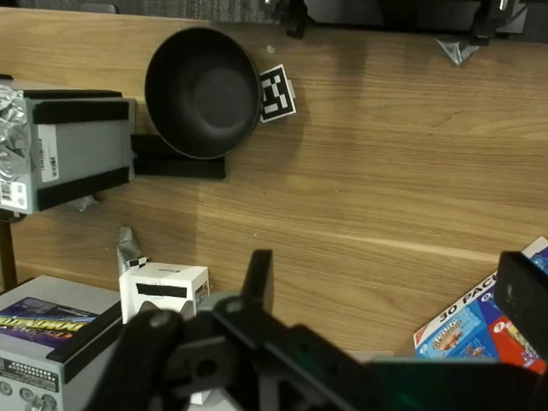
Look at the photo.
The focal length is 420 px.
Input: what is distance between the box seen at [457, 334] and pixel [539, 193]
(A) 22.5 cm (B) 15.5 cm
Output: (A)
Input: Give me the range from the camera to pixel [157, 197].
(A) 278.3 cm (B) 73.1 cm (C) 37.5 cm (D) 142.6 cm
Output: (B)
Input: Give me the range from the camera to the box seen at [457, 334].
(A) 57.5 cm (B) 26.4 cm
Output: (A)
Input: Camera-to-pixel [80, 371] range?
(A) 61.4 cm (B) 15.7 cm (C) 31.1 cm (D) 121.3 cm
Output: (A)
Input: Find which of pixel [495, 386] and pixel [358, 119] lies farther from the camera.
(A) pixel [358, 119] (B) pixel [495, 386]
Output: (A)
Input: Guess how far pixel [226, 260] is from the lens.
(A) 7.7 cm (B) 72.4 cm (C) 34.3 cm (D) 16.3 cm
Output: (B)
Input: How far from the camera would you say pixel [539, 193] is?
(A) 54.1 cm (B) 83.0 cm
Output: (A)
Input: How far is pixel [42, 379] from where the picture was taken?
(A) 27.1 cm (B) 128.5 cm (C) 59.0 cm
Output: (C)
